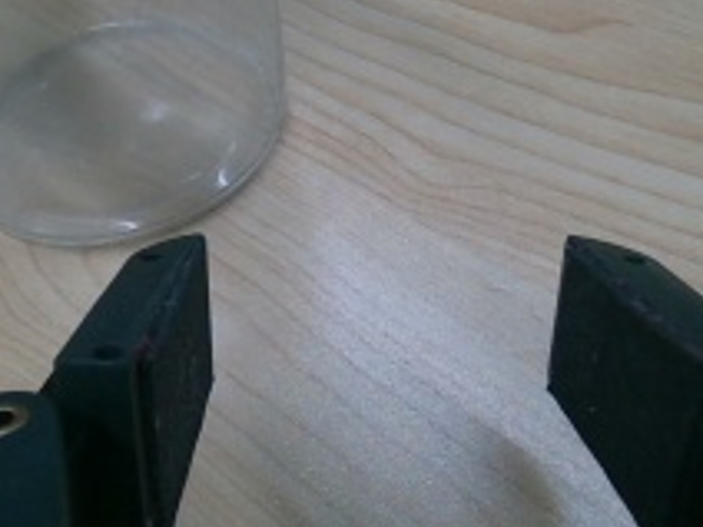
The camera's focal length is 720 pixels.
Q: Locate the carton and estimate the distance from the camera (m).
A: I can't tell, because I don't see any carton.
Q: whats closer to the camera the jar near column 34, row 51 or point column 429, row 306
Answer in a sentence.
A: Between the jar near column 34, row 51 and point column 429, row 306, the one more in the foreground is the jar near column 34, row 51.
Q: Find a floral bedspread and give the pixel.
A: I don't see the floral bedspread anywhere in the frame.
